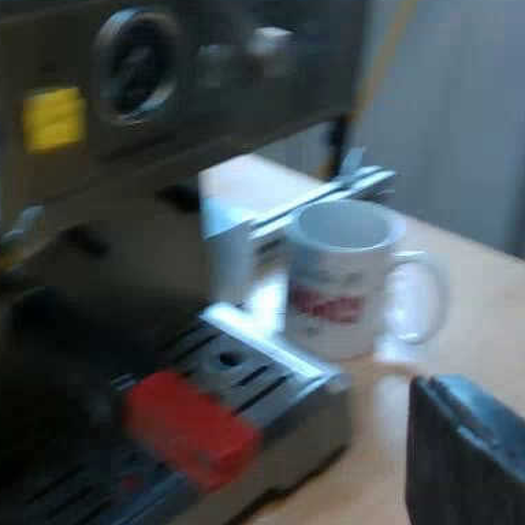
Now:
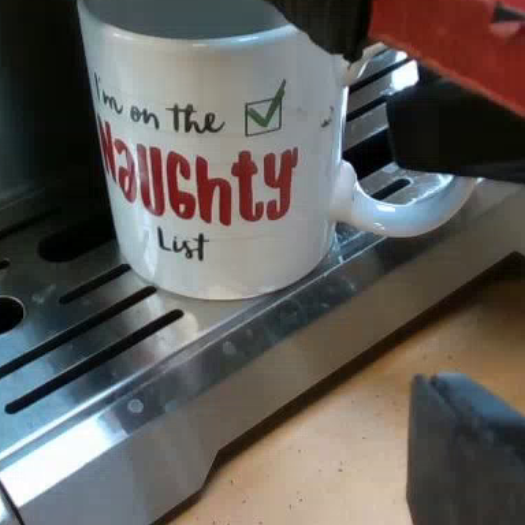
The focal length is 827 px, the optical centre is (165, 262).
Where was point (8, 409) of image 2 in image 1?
out of view
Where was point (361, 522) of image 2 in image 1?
out of view
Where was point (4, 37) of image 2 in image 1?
out of view
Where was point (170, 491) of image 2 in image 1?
out of view
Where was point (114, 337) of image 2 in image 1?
out of view
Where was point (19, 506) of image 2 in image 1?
out of view
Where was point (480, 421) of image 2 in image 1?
on the gripper
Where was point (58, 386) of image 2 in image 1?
out of view
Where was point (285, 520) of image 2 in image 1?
out of view
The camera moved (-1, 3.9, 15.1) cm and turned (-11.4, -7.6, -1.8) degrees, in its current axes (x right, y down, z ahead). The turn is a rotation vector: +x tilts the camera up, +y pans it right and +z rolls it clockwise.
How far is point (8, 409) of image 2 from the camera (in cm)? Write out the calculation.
In image 1: out of view, so can't triangulate
Depth: about 25.9 cm
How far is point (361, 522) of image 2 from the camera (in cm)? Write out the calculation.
In image 1: out of view, so can't triangulate
Depth: about 27.7 cm
